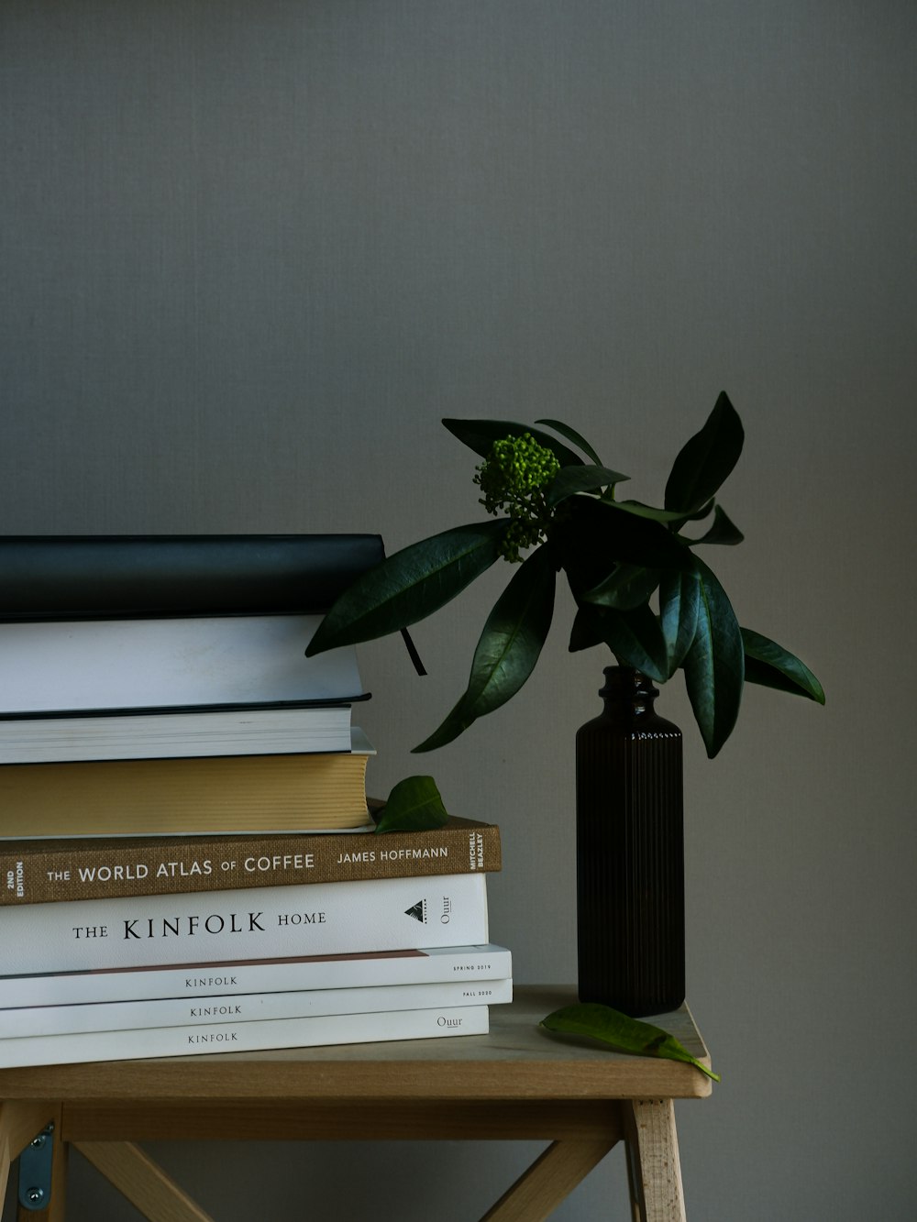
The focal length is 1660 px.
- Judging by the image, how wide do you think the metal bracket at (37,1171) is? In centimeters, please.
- 1.7 centimeters
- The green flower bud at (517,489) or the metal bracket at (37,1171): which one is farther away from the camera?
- The metal bracket
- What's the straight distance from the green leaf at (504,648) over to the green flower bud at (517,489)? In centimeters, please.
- 7.6 centimeters
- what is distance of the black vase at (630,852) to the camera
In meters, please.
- 0.836 meters
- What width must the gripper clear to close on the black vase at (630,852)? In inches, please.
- 2.1 inches
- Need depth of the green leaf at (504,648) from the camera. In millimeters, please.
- 793 millimeters
